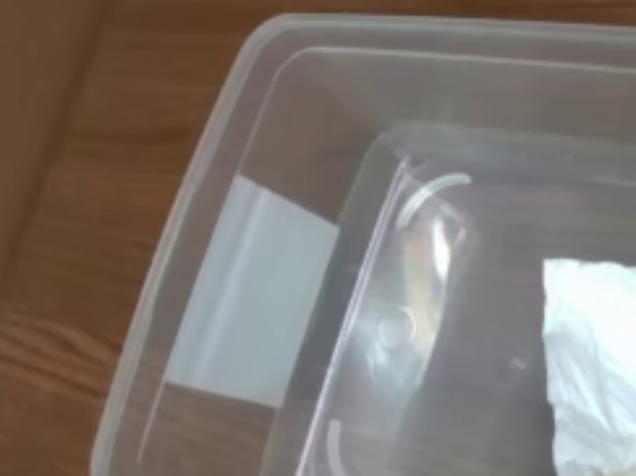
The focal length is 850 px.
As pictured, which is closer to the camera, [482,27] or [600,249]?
[482,27]

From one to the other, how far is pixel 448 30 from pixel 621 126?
72 millimetres

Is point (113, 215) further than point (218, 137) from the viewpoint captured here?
Yes

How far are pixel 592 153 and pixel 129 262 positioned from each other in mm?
275

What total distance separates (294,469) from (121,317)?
0.163 m

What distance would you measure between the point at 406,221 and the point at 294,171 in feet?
0.195

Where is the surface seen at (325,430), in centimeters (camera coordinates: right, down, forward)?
(0.4, 8.3, 37.3)

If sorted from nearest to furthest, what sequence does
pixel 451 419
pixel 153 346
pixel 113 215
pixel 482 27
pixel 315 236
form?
1. pixel 482 27
2. pixel 153 346
3. pixel 451 419
4. pixel 315 236
5. pixel 113 215

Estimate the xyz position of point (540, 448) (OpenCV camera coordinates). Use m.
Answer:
(0.086, 0.082, 0.317)

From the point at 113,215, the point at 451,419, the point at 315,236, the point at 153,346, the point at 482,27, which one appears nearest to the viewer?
the point at 482,27

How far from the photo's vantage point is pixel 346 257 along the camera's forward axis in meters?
0.381

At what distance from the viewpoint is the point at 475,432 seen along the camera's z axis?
33.6cm

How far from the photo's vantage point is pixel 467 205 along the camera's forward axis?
37.2cm

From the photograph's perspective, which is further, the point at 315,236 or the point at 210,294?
the point at 315,236

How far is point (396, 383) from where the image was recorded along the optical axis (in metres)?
0.364

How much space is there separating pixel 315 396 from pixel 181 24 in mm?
266

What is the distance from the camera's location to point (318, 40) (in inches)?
12.74

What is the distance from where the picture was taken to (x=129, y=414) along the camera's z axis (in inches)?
12.43

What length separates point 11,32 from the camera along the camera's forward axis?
1.821ft

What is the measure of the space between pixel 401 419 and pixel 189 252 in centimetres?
11.1

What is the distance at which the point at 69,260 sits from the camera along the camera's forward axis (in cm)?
53.3

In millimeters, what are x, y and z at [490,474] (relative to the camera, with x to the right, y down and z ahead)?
(68, 94, 327)

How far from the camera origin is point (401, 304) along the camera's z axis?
37.3 cm
